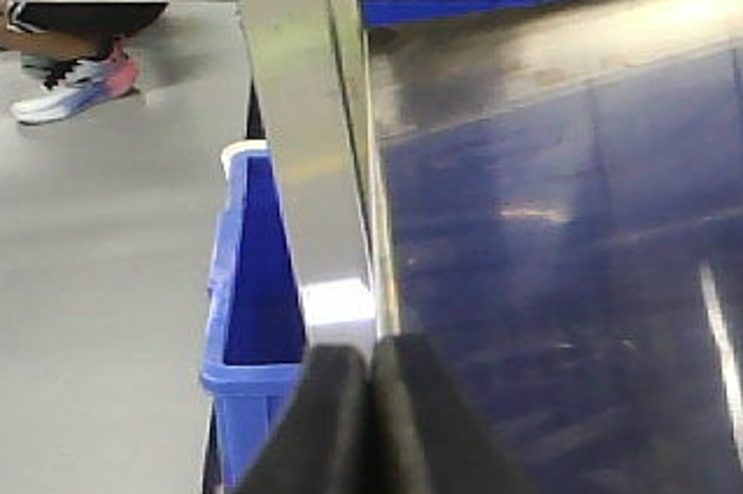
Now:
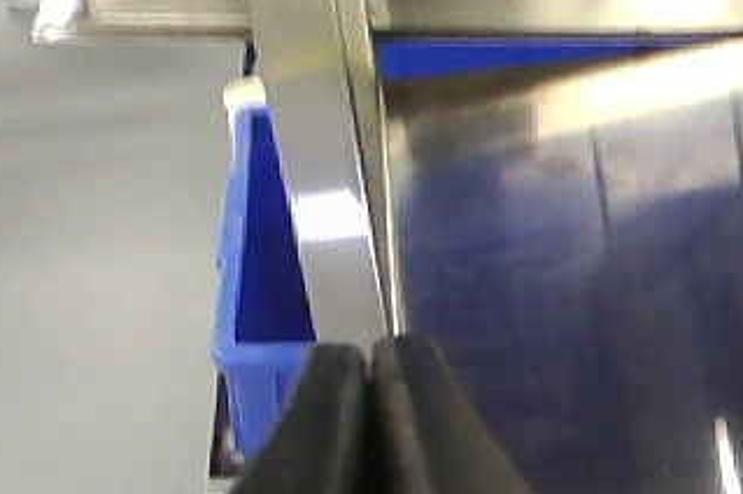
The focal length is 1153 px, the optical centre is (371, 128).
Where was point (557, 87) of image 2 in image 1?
[550, 21]
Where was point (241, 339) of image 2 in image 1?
[231, 362]
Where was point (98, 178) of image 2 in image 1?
[100, 279]
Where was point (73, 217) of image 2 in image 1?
[72, 318]
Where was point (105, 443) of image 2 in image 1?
out of view
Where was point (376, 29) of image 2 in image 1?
out of view
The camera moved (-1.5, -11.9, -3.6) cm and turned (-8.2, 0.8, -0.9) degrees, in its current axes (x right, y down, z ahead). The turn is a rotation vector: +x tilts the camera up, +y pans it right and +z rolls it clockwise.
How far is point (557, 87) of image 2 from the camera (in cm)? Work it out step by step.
Match in image 1: (550, 21)
Lens distortion: small
Without the rotation = (550, 21) rotated by (8.2, -0.8, 0.9) degrees = (541, -146)
Parallax in y = -146 - 87 = -233 px
Pixels from centre = -146 - 128 = -274 px
Depth = (focal length * move down - pixels from centre * move ahead) / parallax = (1153 * (-11.9) - (-274) * (-3.6)) / (-233) = (-13720.7 - 986.4) / (-233) = -14707.1 / (-233) = 63.1 cm
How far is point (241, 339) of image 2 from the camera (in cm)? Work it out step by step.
Match in image 1: (231, 362)
Lens distortion: small
Without the rotation = (231, 362) rotated by (8.2, -0.8, 0.9) degrees = (215, 192)
Parallax in y = 192 - 339 = -147 px
Pixels from centre = 192 - 128 = 64 px
Depth = (focal length * move down - pixels from centre * move ahead) / parallax = (1153 * (-11.9) - 64 * (-3.6)) / (-147) = (-13720.7 - (-230.4)) / (-147) = -13490.3 / (-147) = 91.8 cm
